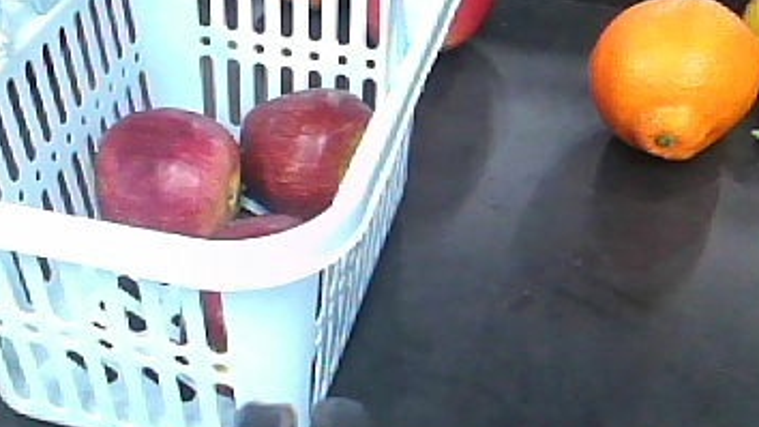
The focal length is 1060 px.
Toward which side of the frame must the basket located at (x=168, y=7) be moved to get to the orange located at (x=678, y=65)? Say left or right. Right.
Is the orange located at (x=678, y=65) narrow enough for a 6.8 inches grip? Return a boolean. True
